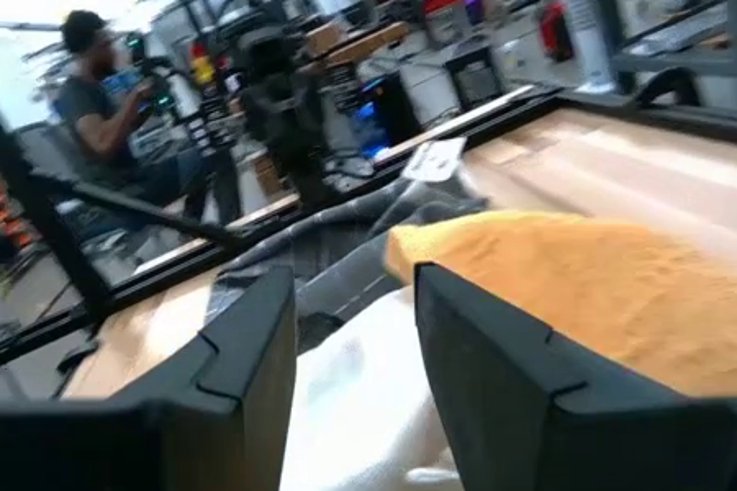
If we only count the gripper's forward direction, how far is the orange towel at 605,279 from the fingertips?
3 inches

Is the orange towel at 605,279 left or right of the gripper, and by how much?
4 inches to the right

